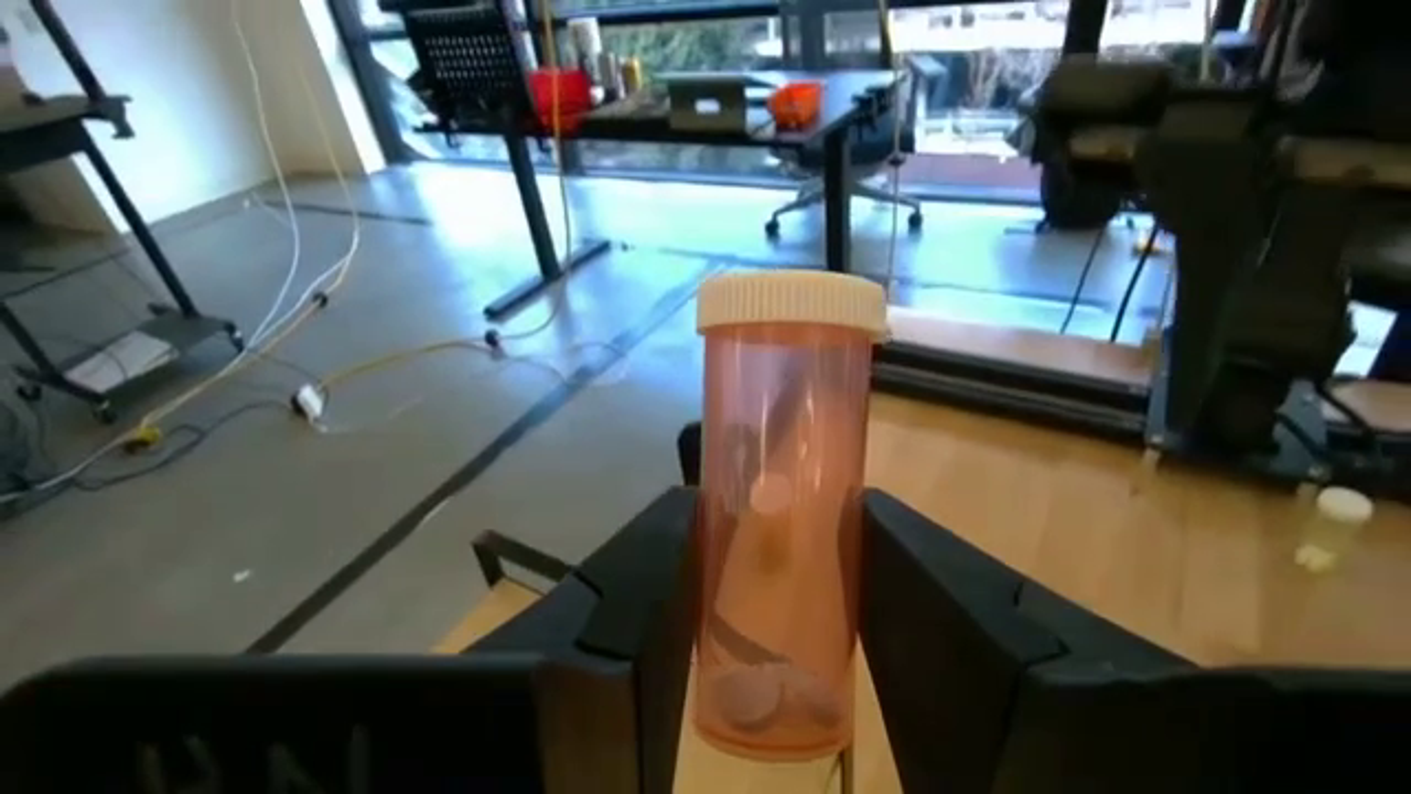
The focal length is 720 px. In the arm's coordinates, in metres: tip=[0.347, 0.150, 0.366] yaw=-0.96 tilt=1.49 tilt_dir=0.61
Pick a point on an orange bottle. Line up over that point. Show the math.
Orange bottle: at (790, 323)
Spot straight below the gripper: (777, 529)
Error right in the picture ≈ 0.003 m
Error up in the picture ≈ -0.001 m
Picture right, in the arm's axes = (cos(yaw), sin(yaw)) = (cos(-0.96), sin(-0.96)) = (0.574, -0.819)
Picture up, in the arm's axes = (-sin(yaw), cos(yaw)) = (0.819, 0.574)
Move = error right * picture right + error up * picture up = 0.003 * (0.574, -0.819) + (-0.001) * (0.819, 0.574) = (0.001, -0.003) m
Target = tip + move = (0.347, 0.150) + (0.001, -0.003) = (0.348, 0.147) m
Distance to move = sqrt(0.001^2 + (-0.003)^2) = 0.003 m
Lined up already (within 0.02 m)? 0.003 < 0.02, so yes
